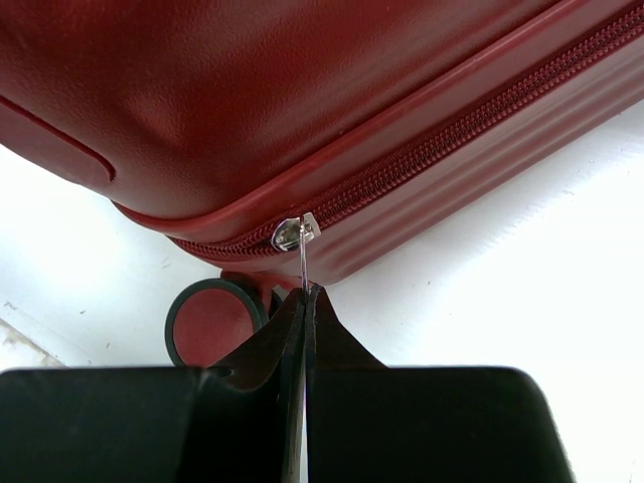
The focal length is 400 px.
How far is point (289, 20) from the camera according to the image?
0.256 feet

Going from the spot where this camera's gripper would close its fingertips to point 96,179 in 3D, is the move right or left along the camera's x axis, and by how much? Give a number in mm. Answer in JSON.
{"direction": "left", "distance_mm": 50}

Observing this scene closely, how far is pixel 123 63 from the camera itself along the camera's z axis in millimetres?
72

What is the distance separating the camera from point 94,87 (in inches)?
2.90

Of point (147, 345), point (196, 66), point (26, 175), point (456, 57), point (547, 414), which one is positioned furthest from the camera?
point (26, 175)

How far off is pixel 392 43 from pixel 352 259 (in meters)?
0.125

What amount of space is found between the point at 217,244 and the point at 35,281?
0.259 metres

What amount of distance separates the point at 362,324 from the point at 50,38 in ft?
0.637

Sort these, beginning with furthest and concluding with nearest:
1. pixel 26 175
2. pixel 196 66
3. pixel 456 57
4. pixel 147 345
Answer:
pixel 26 175 > pixel 147 345 > pixel 456 57 > pixel 196 66

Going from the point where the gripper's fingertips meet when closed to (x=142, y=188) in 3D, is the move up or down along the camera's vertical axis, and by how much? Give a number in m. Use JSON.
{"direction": "up", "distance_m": 0.034}

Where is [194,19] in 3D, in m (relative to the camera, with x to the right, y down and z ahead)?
(-0.023, -0.040, 0.071)

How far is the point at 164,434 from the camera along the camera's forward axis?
30 mm

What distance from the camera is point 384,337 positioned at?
0.224 metres

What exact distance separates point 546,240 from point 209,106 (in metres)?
0.196

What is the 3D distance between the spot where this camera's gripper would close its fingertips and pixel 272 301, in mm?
62

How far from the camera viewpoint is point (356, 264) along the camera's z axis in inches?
8.47

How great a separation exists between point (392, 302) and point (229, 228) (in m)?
0.131

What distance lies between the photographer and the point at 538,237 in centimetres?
21.6

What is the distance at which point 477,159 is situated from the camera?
16.1 centimetres

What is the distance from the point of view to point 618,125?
221mm

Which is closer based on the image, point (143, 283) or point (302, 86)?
point (302, 86)

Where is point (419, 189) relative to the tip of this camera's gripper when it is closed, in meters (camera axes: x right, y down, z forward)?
(0.043, -0.041, 0.008)

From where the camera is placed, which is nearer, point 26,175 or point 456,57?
point 456,57

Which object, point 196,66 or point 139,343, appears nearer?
point 196,66

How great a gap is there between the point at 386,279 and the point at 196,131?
0.163m

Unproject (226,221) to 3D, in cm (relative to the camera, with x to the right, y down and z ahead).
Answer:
(-2.9, -0.7, 11.9)

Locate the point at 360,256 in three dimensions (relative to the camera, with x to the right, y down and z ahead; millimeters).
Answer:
(19, 6, 206)
